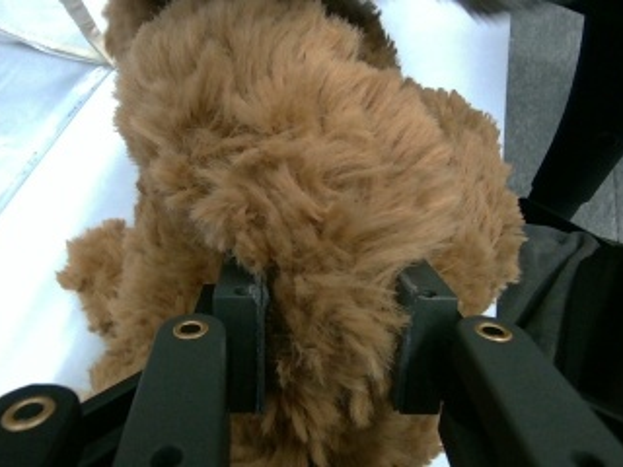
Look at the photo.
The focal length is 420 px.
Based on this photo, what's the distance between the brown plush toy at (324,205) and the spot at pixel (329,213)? 0.002 metres.
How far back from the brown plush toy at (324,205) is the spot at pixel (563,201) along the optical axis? 0.406 metres.
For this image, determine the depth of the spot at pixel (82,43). 0.281 metres.
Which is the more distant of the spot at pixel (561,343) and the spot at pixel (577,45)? The spot at pixel (577,45).
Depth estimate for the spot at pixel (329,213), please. 0.083 metres.
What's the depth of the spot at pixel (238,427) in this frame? 0.087 metres.
